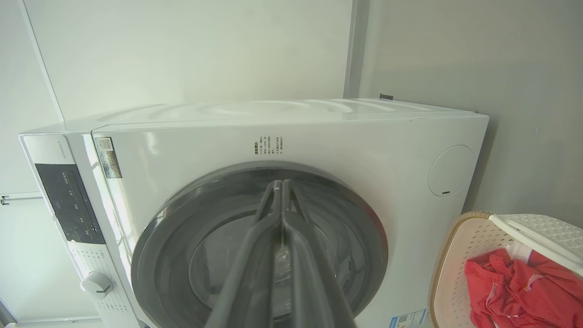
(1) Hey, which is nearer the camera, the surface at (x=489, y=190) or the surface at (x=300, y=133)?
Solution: The surface at (x=300, y=133) is nearer the lens.
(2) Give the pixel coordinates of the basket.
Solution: (x=460, y=255)
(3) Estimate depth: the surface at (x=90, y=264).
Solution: 43.6 cm from the camera.
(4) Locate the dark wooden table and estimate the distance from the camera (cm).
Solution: There isn't a dark wooden table in this view.
